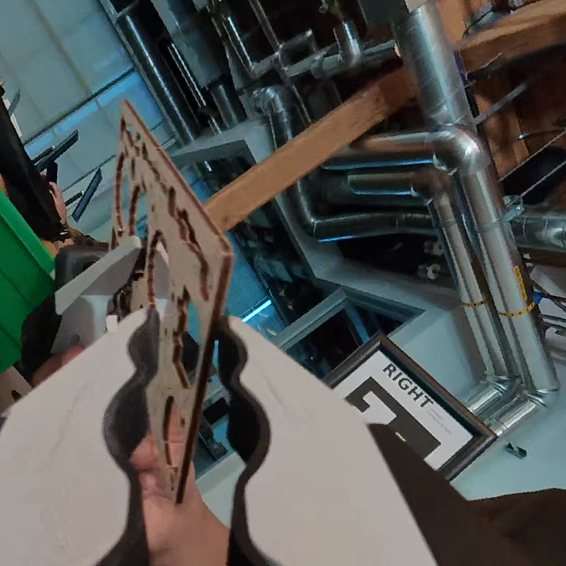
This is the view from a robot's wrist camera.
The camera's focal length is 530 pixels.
**Question:** Tell me if point <140, 427> is nearer to the camera than 0.05 m.
**Answer:** No.

**Question:** Tell me if point <309, 232> is nearer to the camera than 8.8 m.
**Answer:** Yes.

**Question:** Tell me if point <268, 15> is nearer to the camera than 1.9 m.
**Answer:** No.

**Question:** Tell me if point <467, 138> is nearer to the camera than 5 m.
**Answer:** Yes.

**Question:** Tell me if point <99, 277> is nearer to the camera than 0.09 m.
**Answer:** No.

**Question:** Tell me if point <244, 496> is nearer to the camera than 0.03 m.
**Answer:** No.

**Question:** How far away does point <359, 534> sit from the point where this was shot?
**Answer:** Approximately 0.072 m.

